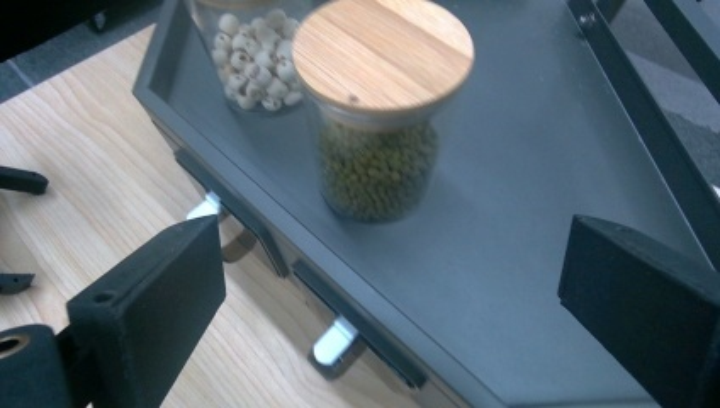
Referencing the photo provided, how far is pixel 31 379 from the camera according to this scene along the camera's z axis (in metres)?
0.049

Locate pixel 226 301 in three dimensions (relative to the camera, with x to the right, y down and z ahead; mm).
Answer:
(-102, 75, 284)

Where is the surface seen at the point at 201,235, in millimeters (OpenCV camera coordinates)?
(-36, 7, 83)

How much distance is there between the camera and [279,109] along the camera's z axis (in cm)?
21.5

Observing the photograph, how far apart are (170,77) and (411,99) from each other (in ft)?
0.595

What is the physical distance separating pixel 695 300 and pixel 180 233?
99 mm

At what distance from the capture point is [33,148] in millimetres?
365

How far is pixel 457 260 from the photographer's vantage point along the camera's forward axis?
0.173 meters

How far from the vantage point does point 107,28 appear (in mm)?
1218

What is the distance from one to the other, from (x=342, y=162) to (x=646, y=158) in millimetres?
171

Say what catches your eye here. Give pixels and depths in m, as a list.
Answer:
- green jar (379, 145): 0.135 m
- pale jar (255, 58): 0.190 m

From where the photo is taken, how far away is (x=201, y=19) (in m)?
0.177

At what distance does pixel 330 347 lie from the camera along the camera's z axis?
0.553 ft

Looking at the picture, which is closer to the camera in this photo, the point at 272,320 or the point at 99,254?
the point at 272,320

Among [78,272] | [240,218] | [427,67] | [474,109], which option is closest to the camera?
[427,67]

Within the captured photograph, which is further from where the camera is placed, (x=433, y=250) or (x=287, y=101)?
(x=287, y=101)

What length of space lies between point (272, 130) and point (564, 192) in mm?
162

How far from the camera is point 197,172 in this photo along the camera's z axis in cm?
20.8
